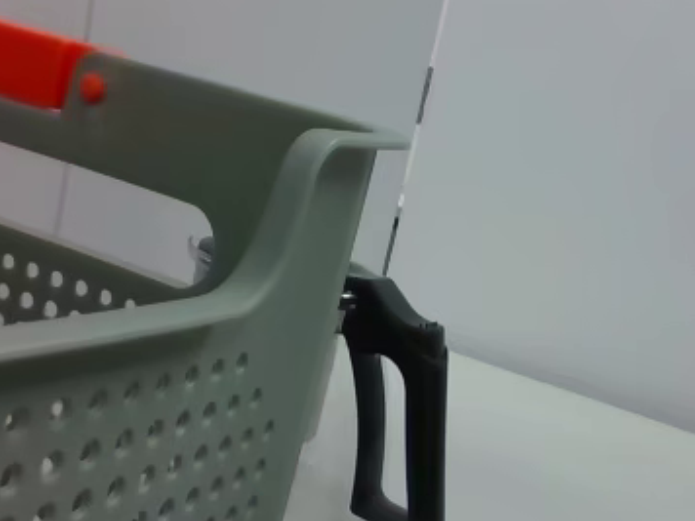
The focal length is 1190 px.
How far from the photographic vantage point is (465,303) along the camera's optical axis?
2.920 ft

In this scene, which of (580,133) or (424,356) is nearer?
(424,356)

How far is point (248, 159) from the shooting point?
13.70 inches

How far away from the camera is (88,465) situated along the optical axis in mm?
223

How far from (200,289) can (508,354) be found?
0.548m

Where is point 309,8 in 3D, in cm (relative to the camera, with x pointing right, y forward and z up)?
(-2.6, 83.9, 17.5)

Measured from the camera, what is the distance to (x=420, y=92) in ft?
2.790

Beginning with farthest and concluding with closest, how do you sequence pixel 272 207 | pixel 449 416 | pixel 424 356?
pixel 449 416
pixel 424 356
pixel 272 207

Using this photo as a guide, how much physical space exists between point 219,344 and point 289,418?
0.050 metres

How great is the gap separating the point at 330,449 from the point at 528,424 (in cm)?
17.7

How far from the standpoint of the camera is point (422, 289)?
0.905 meters

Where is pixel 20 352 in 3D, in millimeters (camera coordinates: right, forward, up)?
(-50, 184, -14)

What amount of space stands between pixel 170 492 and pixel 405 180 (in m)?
0.663

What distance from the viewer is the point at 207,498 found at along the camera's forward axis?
0.879ft

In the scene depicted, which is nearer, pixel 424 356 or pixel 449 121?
pixel 424 356

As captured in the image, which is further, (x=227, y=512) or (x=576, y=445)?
(x=576, y=445)

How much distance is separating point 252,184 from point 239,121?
0.061 ft

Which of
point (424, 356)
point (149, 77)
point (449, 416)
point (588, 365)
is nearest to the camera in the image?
point (149, 77)

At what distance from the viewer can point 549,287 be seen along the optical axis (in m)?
0.859

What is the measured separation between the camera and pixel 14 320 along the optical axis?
39.3 centimetres

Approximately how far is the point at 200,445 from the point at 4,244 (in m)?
0.164

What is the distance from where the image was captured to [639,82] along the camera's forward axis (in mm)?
817

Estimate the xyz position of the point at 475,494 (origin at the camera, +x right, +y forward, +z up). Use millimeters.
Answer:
(66, 606, -121)
